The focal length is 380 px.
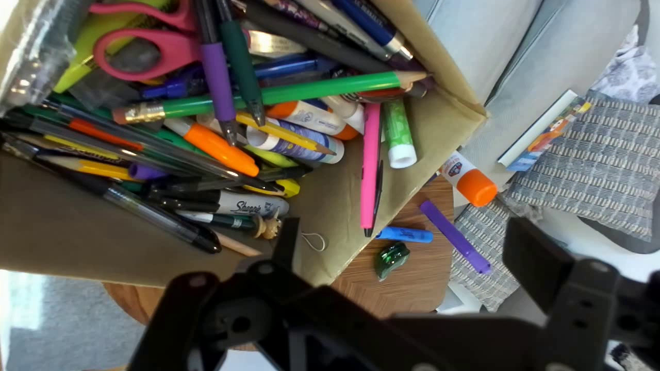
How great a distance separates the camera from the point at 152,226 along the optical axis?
0.237 meters

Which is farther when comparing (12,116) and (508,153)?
(508,153)

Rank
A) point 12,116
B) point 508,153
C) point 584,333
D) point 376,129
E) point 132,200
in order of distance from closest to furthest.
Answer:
point 584,333 → point 12,116 → point 132,200 → point 376,129 → point 508,153

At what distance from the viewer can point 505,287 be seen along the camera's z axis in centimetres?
175.6

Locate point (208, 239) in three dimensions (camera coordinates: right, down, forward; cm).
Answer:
(-8.4, 3.5, 25.6)

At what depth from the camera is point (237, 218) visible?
0.941 ft

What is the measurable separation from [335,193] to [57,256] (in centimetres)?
19.5

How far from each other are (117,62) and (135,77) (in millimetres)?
10

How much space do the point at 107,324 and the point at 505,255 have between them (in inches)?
45.71

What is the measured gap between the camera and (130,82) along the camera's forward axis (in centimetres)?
19.1

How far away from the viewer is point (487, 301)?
1.824 metres

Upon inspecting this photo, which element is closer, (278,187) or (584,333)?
(584,333)

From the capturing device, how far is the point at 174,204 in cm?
23.7

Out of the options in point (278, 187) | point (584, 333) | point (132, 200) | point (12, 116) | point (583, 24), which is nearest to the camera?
point (584, 333)

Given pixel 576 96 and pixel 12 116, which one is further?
pixel 576 96

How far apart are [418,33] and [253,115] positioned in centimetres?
10.0

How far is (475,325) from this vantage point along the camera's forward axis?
0.093 metres

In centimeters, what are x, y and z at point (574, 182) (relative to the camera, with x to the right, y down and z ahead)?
(86.2, -1.8, 134.9)

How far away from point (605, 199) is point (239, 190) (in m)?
1.469

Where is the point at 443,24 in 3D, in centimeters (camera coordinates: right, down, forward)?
(22.2, -32.6, 75.7)

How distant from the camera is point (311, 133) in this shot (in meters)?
0.278

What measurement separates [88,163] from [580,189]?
152.9 cm

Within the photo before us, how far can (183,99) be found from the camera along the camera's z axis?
0.198 metres
